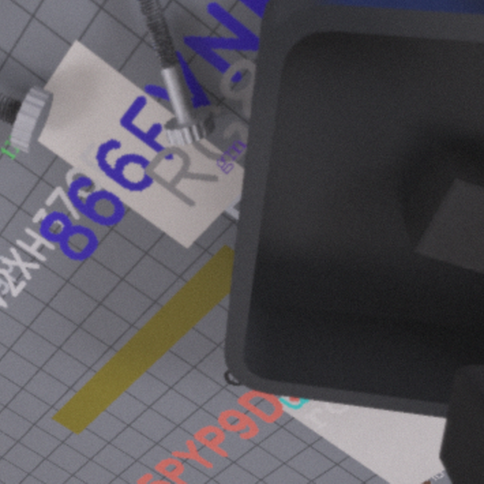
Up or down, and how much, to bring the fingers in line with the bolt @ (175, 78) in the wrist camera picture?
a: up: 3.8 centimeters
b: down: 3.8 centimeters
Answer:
a
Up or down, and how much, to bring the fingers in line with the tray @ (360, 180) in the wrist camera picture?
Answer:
up: 0.9 centimeters
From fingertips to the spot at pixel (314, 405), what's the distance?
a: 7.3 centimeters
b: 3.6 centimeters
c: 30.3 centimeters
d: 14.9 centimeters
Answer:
d
